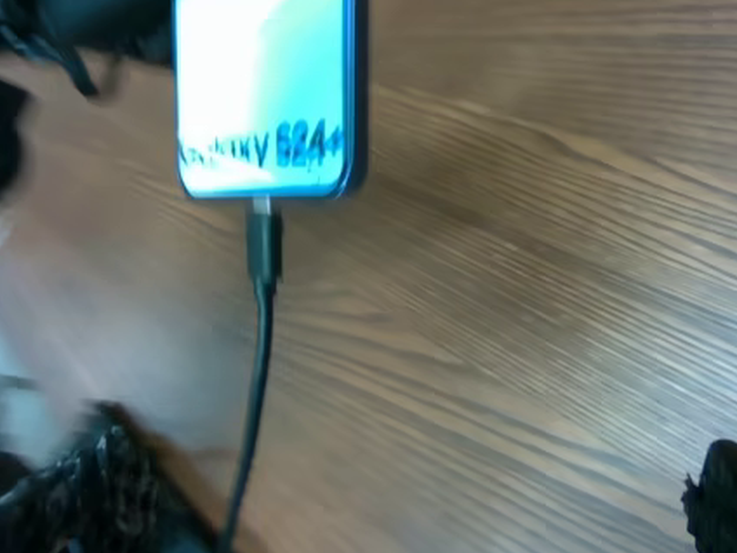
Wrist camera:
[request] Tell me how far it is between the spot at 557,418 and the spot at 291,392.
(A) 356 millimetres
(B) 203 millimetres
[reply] (B) 203 millimetres
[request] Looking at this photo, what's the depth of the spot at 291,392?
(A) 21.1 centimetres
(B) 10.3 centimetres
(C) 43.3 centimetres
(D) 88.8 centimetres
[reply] (C) 43.3 centimetres
